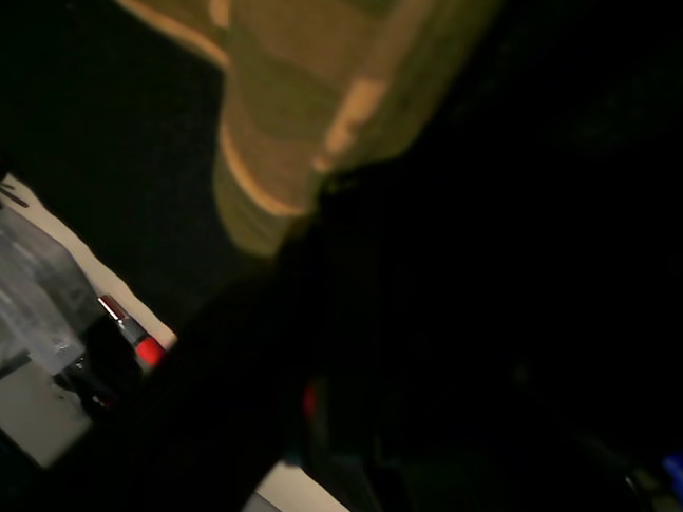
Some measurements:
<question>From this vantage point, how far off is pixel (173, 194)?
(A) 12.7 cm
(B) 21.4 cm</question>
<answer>(B)</answer>
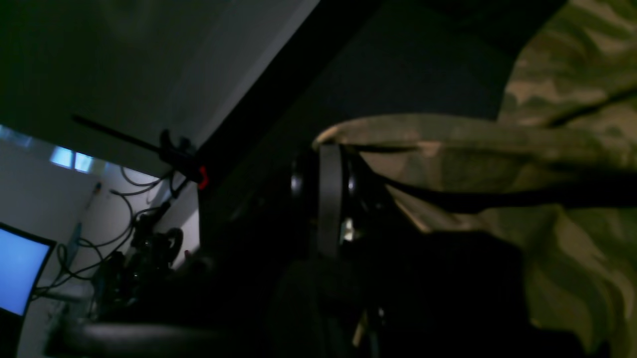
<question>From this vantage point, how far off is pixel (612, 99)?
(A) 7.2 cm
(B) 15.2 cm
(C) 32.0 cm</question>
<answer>(B)</answer>
